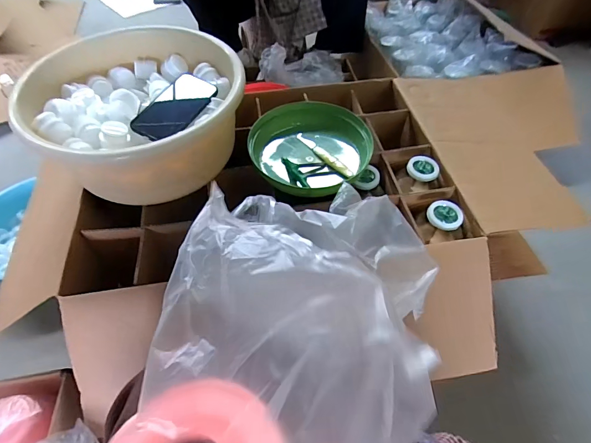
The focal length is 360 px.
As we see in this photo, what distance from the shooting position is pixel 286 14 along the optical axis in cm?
135.6

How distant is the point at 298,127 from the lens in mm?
715

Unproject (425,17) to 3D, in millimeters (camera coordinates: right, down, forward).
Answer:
(496, -775, 1374)

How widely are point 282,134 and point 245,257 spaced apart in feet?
1.713

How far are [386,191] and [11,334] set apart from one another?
0.957m

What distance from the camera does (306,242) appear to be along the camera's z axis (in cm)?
23.9

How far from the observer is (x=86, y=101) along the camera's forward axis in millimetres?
590

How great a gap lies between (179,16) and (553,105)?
5.909 ft

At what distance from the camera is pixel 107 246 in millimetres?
621

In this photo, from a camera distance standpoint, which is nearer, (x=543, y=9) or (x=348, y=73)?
(x=348, y=73)

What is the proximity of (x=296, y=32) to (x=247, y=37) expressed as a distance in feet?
0.851

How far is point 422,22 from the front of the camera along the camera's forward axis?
1374mm

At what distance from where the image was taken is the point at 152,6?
2.128 metres

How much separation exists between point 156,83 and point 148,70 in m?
0.044

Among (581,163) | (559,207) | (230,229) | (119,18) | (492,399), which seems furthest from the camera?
(119,18)

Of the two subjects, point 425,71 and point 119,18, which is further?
point 119,18

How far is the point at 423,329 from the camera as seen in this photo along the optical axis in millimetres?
680

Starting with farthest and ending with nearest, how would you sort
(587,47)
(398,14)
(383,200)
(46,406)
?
(587,47), (398,14), (46,406), (383,200)

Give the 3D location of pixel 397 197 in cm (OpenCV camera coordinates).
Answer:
(18.3, -4.2, 64.3)

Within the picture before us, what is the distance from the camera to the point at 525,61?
1124 millimetres

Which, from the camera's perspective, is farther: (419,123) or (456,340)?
(419,123)

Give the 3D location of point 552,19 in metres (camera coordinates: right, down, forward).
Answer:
(1.139, -0.897, 1.599)

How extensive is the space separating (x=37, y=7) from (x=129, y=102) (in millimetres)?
1873
